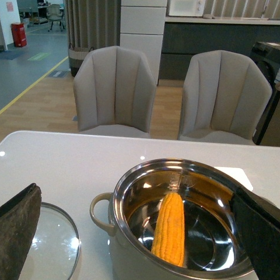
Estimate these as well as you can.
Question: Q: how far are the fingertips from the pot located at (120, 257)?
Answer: The gap from the gripper tips to the pot located at (120, 257) is around 28.5 cm.

